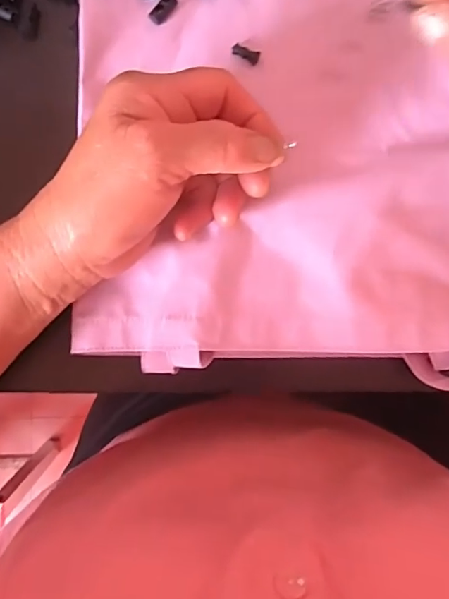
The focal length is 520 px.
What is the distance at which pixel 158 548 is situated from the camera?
252mm

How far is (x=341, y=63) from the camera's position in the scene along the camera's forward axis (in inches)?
11.37

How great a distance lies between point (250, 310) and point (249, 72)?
0.14 metres

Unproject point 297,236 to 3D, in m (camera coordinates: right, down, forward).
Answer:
(0.038, -0.035, 0.277)

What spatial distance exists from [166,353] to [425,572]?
0.14 metres

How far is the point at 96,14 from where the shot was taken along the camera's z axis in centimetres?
27.7

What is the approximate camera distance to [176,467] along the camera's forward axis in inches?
12.52

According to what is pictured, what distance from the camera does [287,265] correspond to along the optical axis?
0.906 ft

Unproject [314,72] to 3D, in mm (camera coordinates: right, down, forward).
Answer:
(52, -132, 289)

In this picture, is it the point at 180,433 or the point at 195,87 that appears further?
the point at 180,433

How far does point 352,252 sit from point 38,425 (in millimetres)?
899

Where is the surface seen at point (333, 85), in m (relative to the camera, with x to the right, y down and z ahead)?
(0.063, -0.124, 0.290)

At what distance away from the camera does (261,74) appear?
0.29m

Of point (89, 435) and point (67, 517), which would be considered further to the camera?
point (89, 435)

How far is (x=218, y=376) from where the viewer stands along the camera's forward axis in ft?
1.40

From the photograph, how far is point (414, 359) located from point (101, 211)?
181 mm

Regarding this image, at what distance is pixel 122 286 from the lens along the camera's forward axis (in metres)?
0.28

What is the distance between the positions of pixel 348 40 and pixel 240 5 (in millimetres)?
66

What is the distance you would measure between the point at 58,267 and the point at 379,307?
6.28 inches

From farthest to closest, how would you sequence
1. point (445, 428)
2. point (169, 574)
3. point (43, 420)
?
point (43, 420) → point (445, 428) → point (169, 574)

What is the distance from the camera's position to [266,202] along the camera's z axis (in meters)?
0.28

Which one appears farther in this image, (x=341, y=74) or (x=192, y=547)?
(x=341, y=74)

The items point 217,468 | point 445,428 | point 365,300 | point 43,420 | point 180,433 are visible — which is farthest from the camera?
point 43,420
